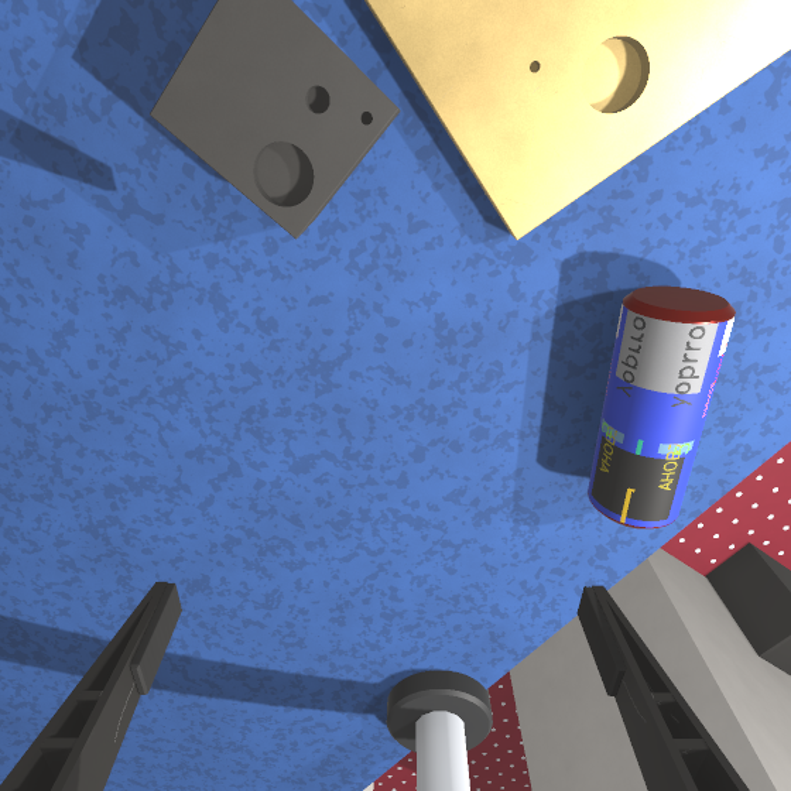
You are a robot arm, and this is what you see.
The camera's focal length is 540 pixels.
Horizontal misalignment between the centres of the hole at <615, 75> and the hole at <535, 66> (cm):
3.7
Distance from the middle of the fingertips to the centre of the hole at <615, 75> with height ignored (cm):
15.9
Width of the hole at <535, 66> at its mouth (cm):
0.5
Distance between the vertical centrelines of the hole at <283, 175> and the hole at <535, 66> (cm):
11.7
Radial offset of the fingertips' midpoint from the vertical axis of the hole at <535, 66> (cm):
14.2
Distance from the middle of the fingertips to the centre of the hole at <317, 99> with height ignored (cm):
11.7
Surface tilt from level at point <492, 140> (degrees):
0
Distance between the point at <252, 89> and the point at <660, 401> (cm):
23.9
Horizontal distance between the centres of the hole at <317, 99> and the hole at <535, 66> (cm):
9.4
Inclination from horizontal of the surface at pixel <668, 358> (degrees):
24
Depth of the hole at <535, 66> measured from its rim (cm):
0.6
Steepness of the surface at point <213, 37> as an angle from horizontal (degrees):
0
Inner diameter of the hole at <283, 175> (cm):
2.6
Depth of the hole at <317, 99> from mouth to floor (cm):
0.7
